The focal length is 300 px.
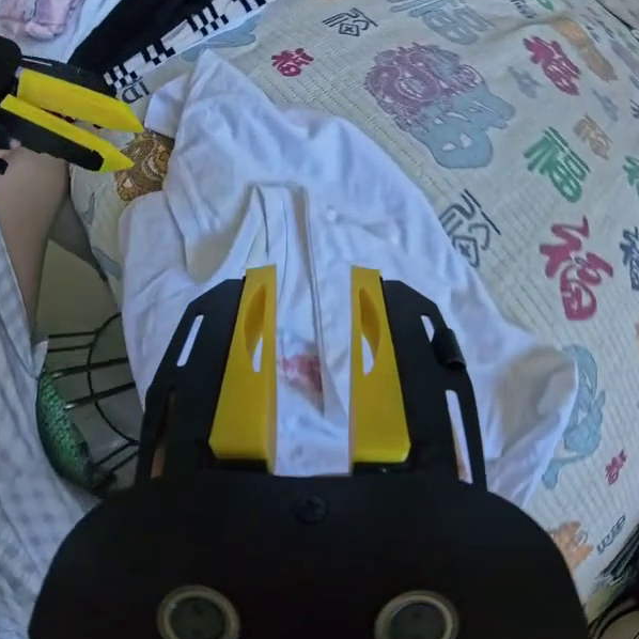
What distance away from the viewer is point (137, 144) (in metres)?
0.284

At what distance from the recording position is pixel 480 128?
0.982 ft

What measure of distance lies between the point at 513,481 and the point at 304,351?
268 mm

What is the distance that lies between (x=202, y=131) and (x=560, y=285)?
0.457 meters

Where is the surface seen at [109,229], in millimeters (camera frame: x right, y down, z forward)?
(-245, -98, 286)

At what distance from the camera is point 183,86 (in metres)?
0.292

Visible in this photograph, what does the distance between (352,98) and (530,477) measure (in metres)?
0.476

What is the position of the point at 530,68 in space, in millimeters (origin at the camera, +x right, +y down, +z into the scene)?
(360, -395, 308)

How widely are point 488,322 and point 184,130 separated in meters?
0.394

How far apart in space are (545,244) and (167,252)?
434mm

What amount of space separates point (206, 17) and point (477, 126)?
16.11 inches

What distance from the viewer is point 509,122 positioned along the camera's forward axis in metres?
0.302

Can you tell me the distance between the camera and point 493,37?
30.8 centimetres

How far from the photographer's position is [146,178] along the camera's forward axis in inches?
11.18

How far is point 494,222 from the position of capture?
29.5cm

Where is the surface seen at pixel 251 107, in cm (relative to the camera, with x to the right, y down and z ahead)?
(-7.7, -23.7, 27.8)

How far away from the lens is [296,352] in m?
0.287

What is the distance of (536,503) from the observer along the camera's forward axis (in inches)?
11.25
